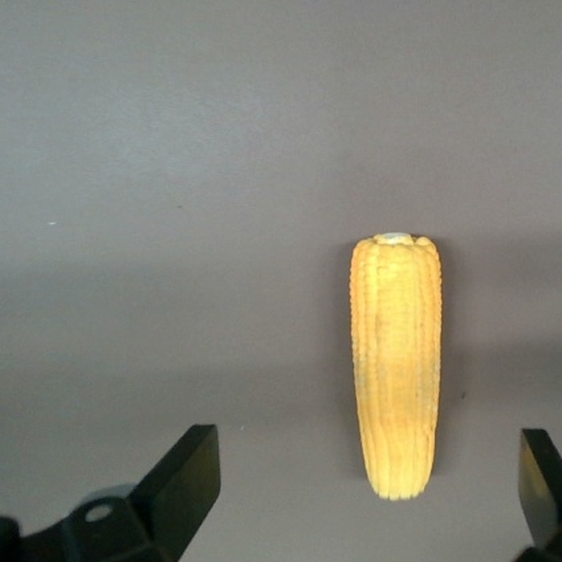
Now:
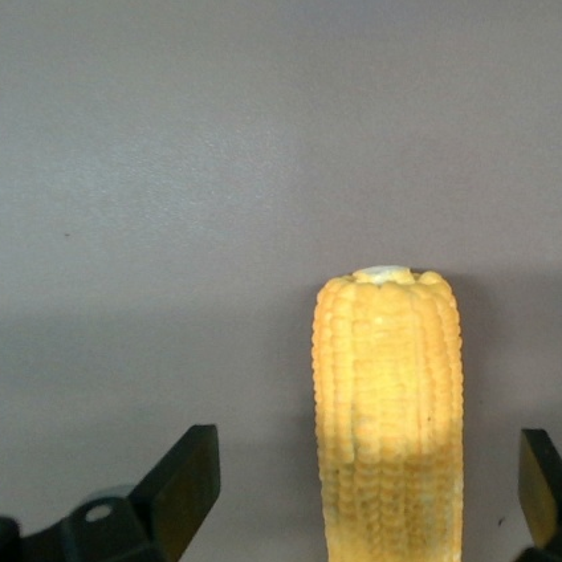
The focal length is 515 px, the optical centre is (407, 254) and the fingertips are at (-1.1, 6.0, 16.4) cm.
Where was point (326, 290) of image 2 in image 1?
[359, 248]
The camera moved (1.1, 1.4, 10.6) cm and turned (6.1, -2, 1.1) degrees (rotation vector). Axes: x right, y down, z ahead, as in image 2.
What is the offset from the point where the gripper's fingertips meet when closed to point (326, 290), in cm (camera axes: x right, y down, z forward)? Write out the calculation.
In image 1: (359, 248)
Lens distortion: small
With the camera's turn undone = (359, 248) rotated by (-6.1, 2, -1.1) degrees = (377, 304)
Disparity in x = 377 - 326 = 51 px
Pixels from centre = 377 - 407 = -30 px
Depth = (focal length * move right - pixels from centre * move ahead) / disparity = (515 * 1.1 - (-30) * 10.6) / 51 = (566.5 - (-318)) / 51 = 884.5 / 51 = 17.3 cm
Right of the camera = (x - centre x) * depth / focal length = (326 - 407) * 17.3 / 515 = -2.7 cm
Down from the camera = (y - centre y) * depth / focal length = (290 - 254) * 17.3 / 515 = 1.2 cm
From the fingertips = (right, down, depth) - fingertips = (-2.7, 1.2, 17.3) - (-1.1, 6.0, 16.4) = (-1.6, -4.8, 0.9) cm
Would the fingertips close on that exact spot? no
